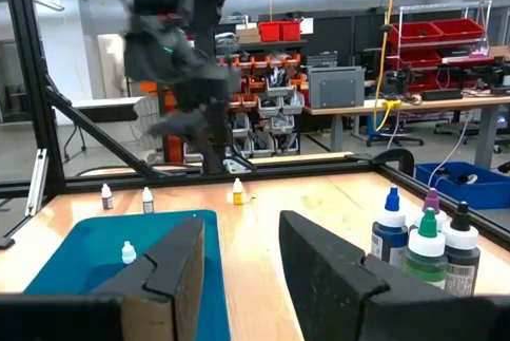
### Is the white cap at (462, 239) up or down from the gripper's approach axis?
down

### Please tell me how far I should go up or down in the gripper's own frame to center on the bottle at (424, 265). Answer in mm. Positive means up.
-130

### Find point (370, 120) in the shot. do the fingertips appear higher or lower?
lower

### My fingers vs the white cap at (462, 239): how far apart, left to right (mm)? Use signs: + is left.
-217

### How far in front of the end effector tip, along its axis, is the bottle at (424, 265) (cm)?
14.9

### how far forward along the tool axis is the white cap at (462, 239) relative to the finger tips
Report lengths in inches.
6.5

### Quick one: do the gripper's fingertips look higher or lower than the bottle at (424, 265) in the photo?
higher

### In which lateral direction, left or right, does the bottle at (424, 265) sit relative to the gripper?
right

